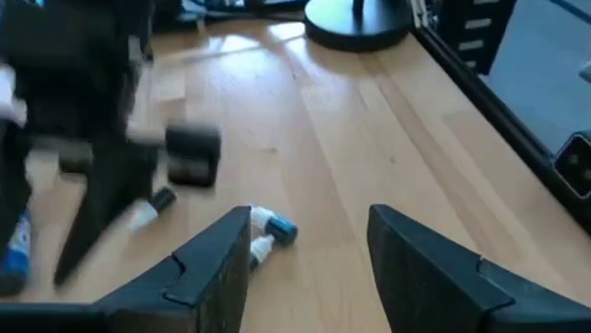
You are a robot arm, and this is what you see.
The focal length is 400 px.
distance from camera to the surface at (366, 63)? 0.542 m
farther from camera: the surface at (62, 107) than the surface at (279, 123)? no
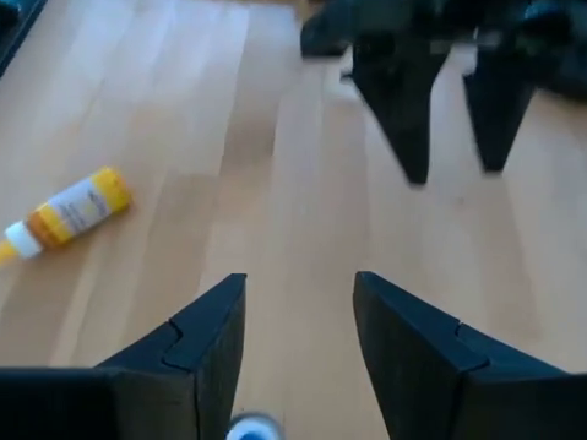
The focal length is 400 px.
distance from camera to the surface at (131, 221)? 0.335 m
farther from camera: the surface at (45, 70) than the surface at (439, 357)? yes
